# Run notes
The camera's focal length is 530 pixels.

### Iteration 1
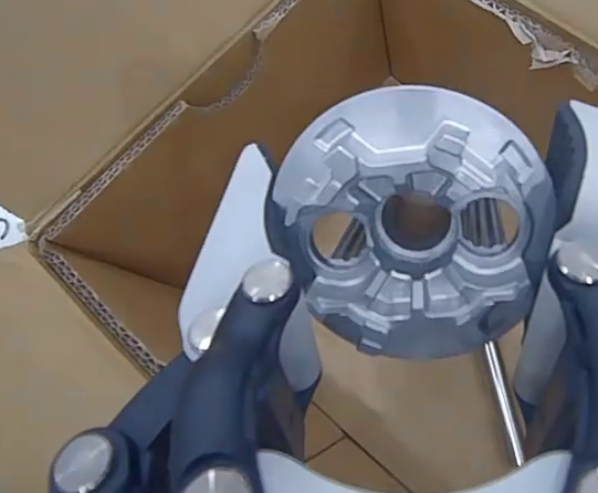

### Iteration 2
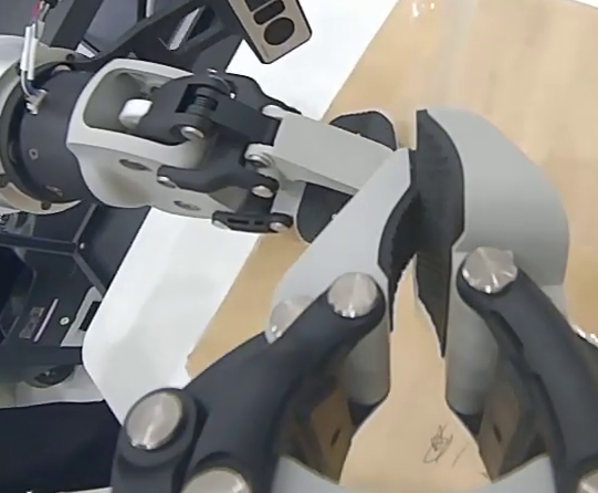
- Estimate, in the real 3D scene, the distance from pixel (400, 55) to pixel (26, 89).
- I'd say 15.3 cm.
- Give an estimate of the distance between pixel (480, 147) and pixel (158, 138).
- About 14.0 cm.
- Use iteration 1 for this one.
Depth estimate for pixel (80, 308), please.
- About 25.2 cm from the camera.
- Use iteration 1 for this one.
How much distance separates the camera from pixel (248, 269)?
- I'd estimate 9.7 cm.
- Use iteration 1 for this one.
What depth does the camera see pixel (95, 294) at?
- Maybe 25.7 cm.
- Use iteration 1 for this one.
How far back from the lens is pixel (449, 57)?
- Roughly 31.4 cm.
